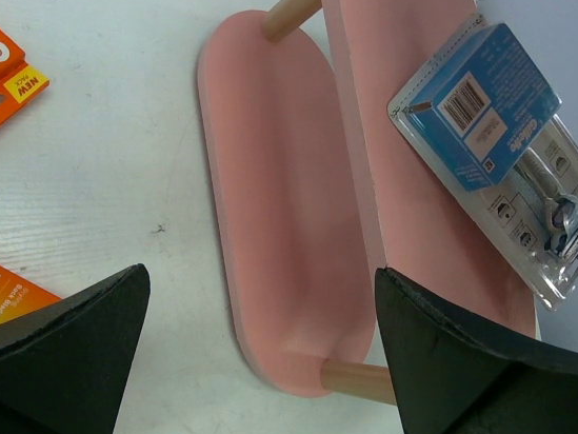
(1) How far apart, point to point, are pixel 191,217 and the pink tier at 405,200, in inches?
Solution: The distance from pixel 191,217 to the pink tier at 405,200 is 8 inches.
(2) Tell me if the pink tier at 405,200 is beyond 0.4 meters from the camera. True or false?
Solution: False
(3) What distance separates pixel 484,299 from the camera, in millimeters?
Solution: In this image, the depth of pixel 484,299 is roughly 299 millimeters.
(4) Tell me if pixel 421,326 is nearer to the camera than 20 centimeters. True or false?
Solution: True
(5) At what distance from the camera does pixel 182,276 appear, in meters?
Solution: Along the camera's viewing axis, pixel 182,276 is 0.36 meters out.
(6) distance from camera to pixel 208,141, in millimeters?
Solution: Pixel 208,141 is at a depth of 382 millimeters.
